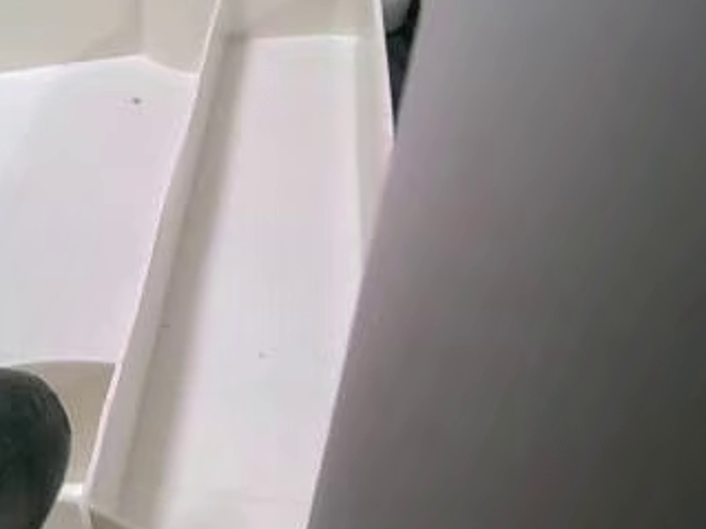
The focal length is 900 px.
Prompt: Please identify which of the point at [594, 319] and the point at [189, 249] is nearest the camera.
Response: point at [594, 319]

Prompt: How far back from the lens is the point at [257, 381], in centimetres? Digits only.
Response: 18.4

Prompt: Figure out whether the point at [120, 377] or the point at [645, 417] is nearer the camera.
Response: point at [645, 417]

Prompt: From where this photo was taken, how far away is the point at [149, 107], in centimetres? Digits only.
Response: 29.5

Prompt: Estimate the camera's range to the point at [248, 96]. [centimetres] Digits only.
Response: 29.7

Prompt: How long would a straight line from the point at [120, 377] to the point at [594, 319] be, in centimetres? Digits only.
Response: 10.5

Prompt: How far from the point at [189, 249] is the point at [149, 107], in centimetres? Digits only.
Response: 9.7

